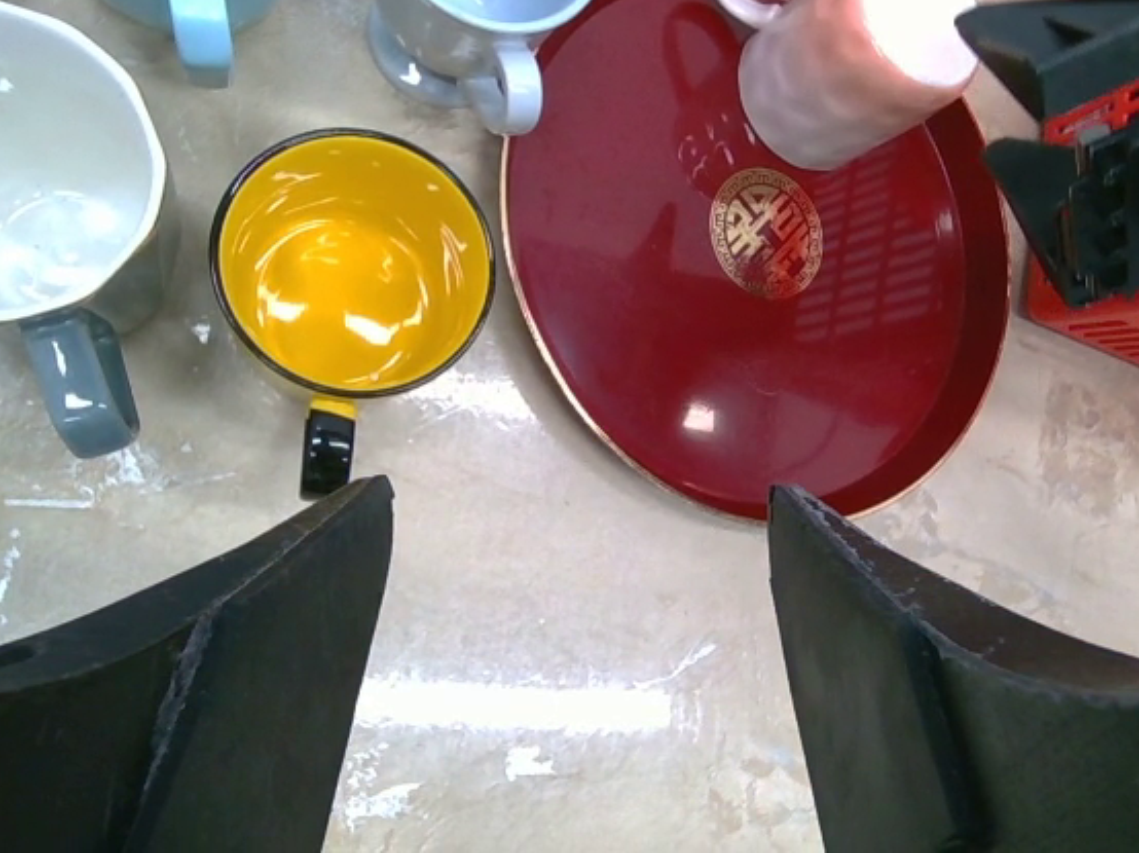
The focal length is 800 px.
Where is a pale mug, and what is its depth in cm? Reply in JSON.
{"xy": [62, 196], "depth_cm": 29.3}
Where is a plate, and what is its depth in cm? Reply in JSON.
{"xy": [753, 319], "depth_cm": 41.3}
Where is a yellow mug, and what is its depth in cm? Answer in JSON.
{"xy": [350, 241], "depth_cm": 30.9}
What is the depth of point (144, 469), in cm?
29.9
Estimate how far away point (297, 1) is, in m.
0.340
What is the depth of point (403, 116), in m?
0.353
